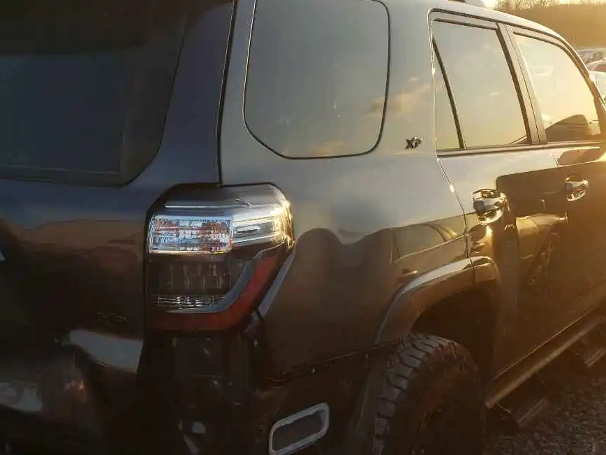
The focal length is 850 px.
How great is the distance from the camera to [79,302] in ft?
6.22

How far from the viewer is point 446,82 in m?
2.91

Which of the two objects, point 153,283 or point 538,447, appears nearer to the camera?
point 153,283

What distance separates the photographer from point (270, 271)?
1.91 meters

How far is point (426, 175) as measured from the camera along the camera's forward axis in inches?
101

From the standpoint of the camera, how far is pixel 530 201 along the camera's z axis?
3195mm

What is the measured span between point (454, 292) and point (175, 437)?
3.48 ft

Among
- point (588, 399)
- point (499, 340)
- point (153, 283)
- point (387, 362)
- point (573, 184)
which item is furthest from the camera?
point (588, 399)

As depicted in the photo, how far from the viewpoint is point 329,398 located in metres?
2.14

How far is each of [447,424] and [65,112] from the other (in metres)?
1.53

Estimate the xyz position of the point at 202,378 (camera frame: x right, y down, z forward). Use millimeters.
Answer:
(-220, 331, 1837)

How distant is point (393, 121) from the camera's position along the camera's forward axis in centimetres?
253

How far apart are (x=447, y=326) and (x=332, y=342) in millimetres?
867

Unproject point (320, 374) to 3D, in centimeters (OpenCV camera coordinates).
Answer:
(4, 36, 208)

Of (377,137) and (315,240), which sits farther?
(377,137)

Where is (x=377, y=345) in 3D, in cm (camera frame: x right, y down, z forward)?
(20, 31, 225)

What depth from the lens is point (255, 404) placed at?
1880 millimetres

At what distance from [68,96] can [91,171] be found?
0.23 meters

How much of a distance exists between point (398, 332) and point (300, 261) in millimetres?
463

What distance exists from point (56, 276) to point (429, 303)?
1074mm

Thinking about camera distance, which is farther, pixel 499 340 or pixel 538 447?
pixel 538 447

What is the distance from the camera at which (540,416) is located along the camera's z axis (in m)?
3.57

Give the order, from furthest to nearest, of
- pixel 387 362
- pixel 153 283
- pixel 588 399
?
pixel 588 399, pixel 387 362, pixel 153 283
